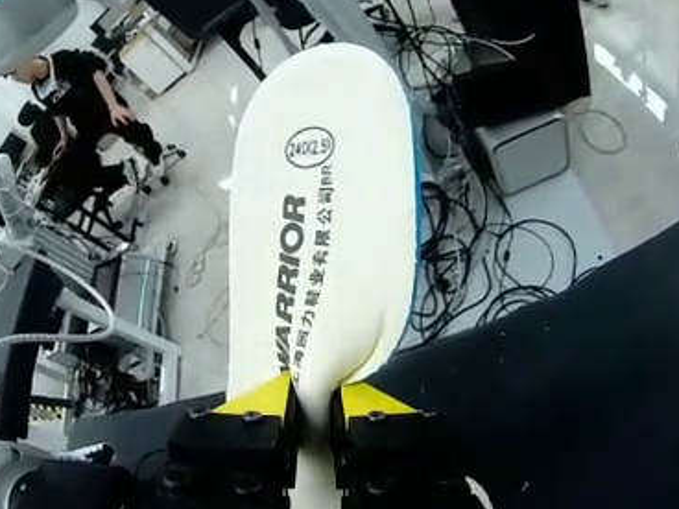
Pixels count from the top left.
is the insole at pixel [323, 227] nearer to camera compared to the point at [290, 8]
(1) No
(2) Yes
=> (2)
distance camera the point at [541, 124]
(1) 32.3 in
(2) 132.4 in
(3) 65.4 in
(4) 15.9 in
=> (1)
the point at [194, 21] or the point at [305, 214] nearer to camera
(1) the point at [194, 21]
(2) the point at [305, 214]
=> (2)
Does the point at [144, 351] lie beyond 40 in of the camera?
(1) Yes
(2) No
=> (1)
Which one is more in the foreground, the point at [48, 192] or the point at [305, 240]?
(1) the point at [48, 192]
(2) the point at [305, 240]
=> (2)
